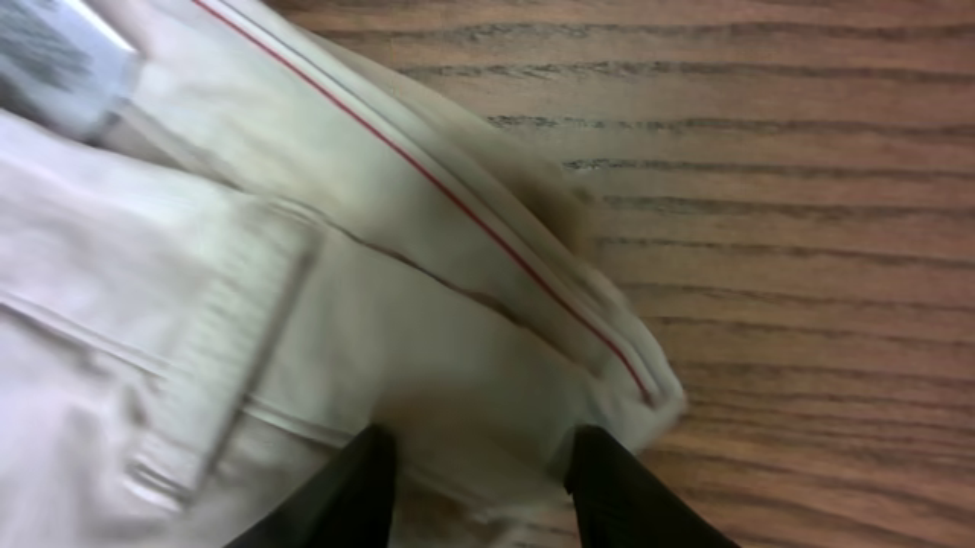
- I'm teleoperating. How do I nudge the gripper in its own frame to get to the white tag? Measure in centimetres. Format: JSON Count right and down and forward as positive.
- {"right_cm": -9.5, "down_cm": -6.8, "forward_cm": 5.0}
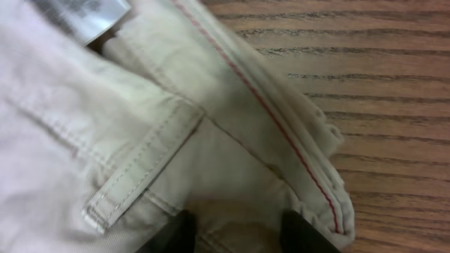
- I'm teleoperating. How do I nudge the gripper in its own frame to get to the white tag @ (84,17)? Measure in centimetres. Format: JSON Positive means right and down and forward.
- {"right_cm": -7.1, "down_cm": -7.4, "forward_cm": 5.2}
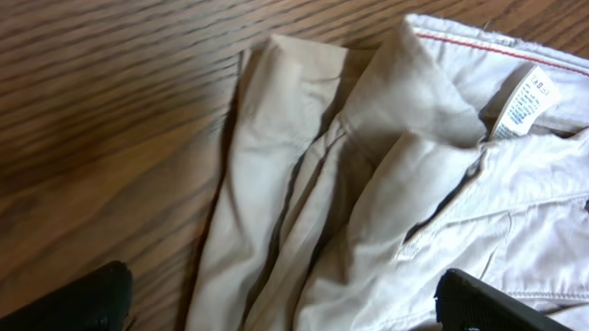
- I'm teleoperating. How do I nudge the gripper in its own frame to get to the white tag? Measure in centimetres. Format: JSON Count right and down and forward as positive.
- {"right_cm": 13.7, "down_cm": -2.9, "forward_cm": 10.5}
